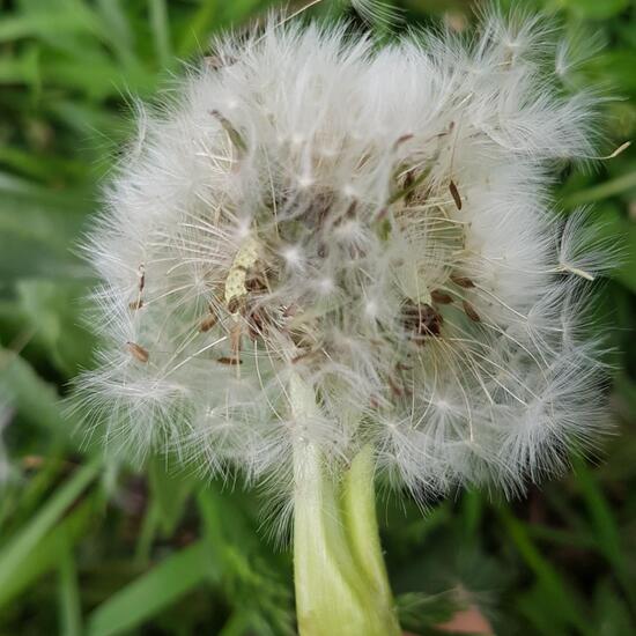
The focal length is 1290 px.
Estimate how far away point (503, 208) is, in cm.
12.6
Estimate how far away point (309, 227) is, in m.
0.123
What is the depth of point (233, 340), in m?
0.128
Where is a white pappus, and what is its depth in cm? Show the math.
Position in the image: (354, 258)
Opposite edges: (95, 313), (581, 216)
Size in the image = √((581 - 95)² + (313 - 216)²) = 496 px
Real size ≈ 4.9 cm
Depth = focal length × real size / size in the image = 1290 × 4.9 / 496 = 12.7 cm
